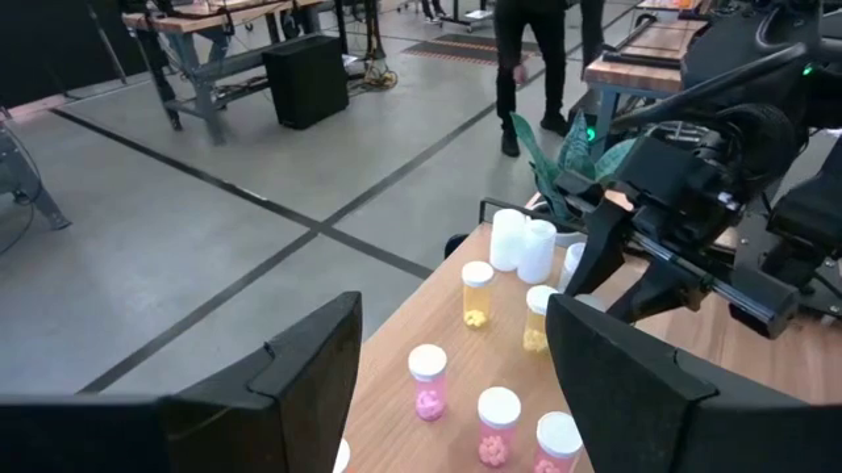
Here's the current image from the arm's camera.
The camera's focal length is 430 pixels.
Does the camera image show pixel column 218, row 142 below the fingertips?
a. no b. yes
a. no
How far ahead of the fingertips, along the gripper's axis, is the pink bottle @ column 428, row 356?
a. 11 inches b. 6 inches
b. 6 inches
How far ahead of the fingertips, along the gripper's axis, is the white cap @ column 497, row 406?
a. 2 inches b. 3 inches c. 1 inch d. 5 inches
d. 5 inches
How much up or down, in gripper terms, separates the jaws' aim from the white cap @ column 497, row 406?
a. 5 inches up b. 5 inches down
b. 5 inches down
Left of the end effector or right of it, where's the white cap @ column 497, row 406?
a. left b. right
b. right
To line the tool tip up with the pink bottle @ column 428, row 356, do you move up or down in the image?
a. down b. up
a. down
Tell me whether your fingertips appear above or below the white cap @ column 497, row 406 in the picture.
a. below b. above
b. above
